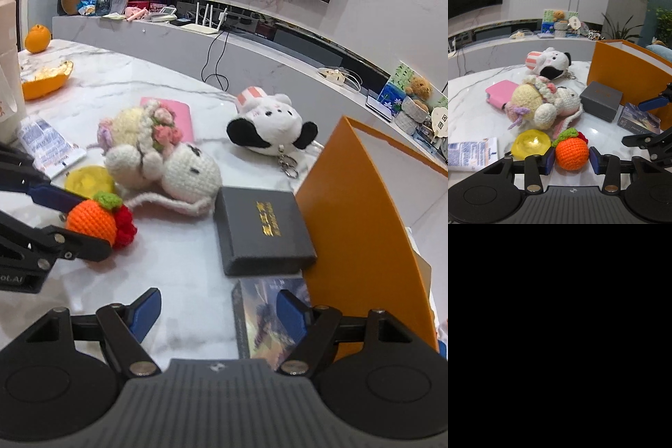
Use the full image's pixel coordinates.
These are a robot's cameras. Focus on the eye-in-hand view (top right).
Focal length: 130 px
The width across the grey box near <601, 101> works out to 2.8 inches.
When the photo card box near <640, 120> and the white-and-black plush toy near <551, 61> are compared by camera distance, the farther is the white-and-black plush toy.
